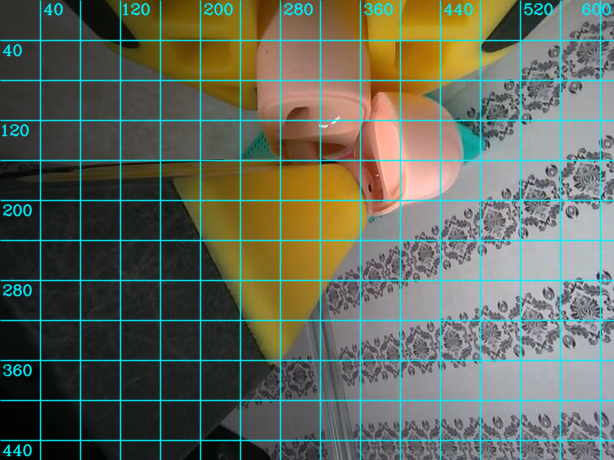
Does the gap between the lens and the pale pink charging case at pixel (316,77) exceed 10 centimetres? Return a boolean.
false
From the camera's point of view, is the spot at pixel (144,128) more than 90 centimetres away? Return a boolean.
false
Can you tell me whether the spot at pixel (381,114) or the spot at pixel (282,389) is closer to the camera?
the spot at pixel (381,114)
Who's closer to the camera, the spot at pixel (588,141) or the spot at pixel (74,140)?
the spot at pixel (588,141)
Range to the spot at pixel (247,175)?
6.2 centimetres
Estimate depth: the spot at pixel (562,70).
44.5 centimetres
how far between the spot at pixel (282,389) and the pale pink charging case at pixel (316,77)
69.9 centimetres
